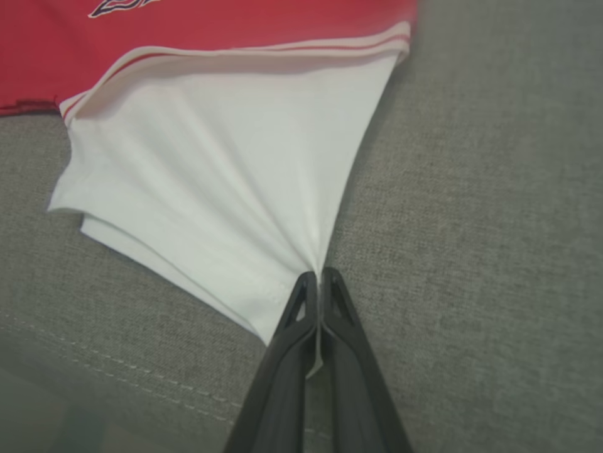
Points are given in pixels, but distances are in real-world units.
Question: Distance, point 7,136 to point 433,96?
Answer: 8.5 inches

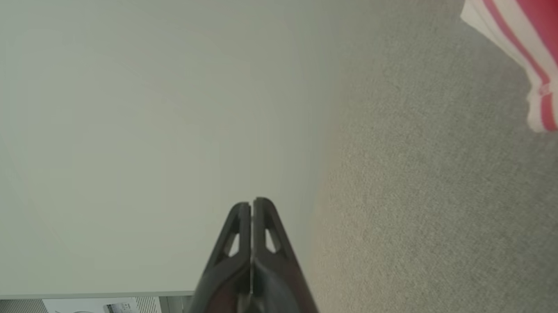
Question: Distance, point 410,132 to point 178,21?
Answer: 20.4 inches

